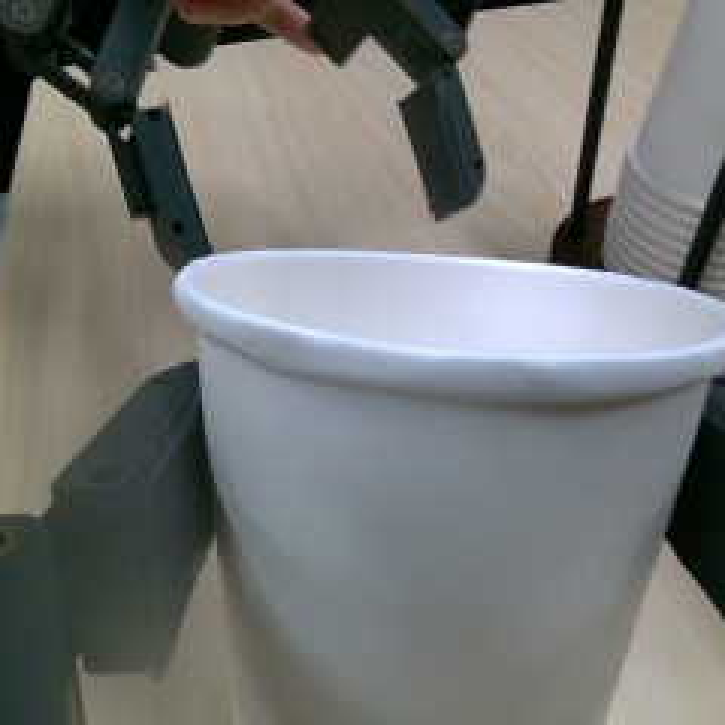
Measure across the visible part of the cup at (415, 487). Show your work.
Actual span ~ 4.9 cm
Edges: (219, 487), (675, 487)
Span in the image = 675 - 219 = 456 px
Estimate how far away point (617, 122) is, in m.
0.37
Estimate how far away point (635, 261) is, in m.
0.23
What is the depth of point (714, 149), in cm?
19.3
